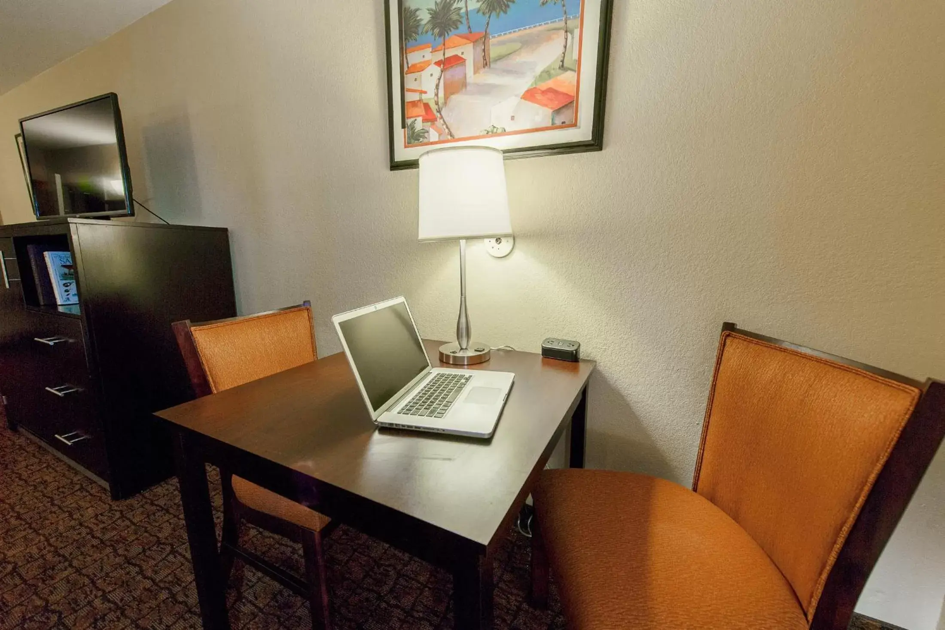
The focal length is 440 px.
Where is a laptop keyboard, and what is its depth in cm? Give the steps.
Pixel: (436, 396)
Edge pixels: (404, 415), (470, 376)
Size in the image = √((470 - 404)² + (415 - 376)²) = 77 px
Physical size ≈ 18.7 cm
Depth = focal length · physical size / size in the image = 440 · 18.7 / 77 = 106.9 cm
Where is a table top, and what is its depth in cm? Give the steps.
Pixel: (386, 457)
Edge pixels: (160, 415), (553, 446)
Size in the image = √((553 - 160)² + (446 - 415)²) = 394 px
Physical size ≈ 81.6 cm
Depth = focal length · physical size / size in the image = 440 · 81.6 / 394 = 91.1 cm
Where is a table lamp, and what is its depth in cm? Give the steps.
Pixel: (461, 218)
Edge pixels: (463, 147), (465, 363)
Size in the image = √((465 - 463)² + (363 - 147)²) = 216 px
Physical size ≈ 62.0 cm
Depth = focal length · physical size / size in the image = 440 · 62.0 / 216 = 126.3 cm
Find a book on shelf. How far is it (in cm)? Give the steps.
Pixel: (41, 273)
Edge pixels: (37, 245), (47, 305)
Size in the image = √((47 - 37)² + (305 - 245)²) = 61 px
Physical size ≈ 27.9 cm
Depth = focal length · physical size / size in the image = 440 · 27.9 / 61 = 201.2 cm
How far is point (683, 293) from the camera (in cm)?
132.4
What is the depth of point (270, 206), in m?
2.034
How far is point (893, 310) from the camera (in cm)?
111.1
